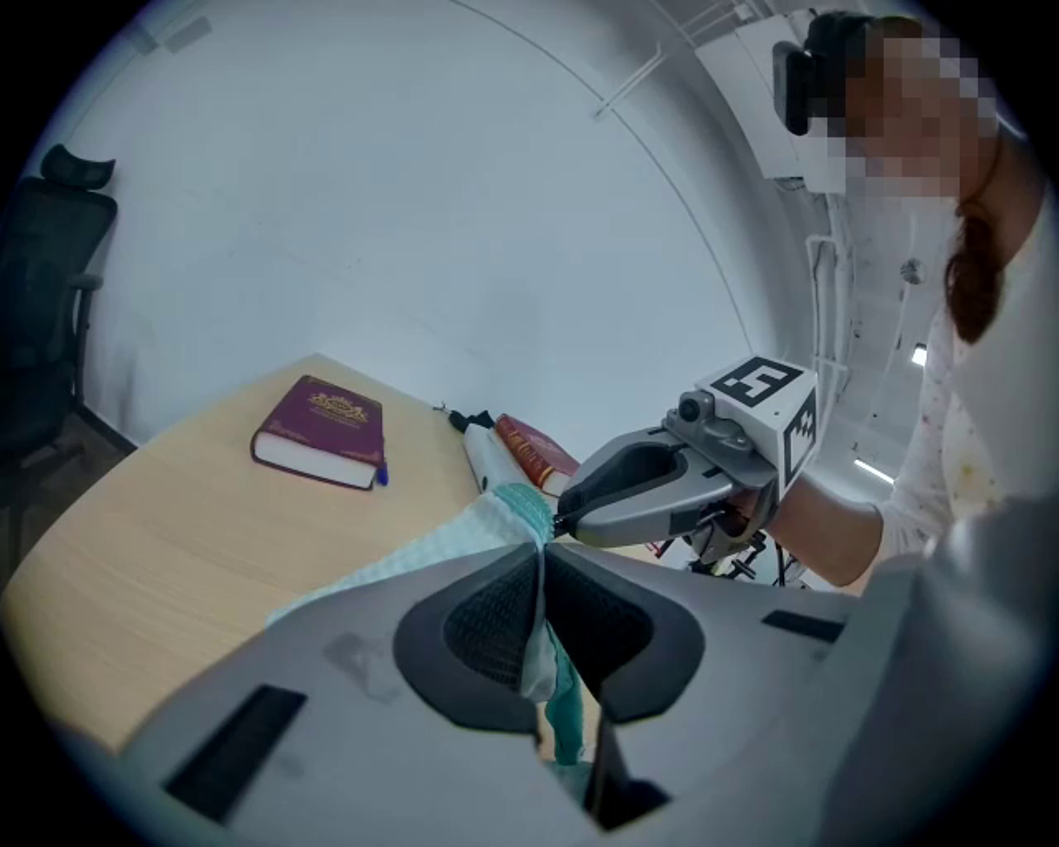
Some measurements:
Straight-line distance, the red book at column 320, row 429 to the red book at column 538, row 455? ~0.347 metres
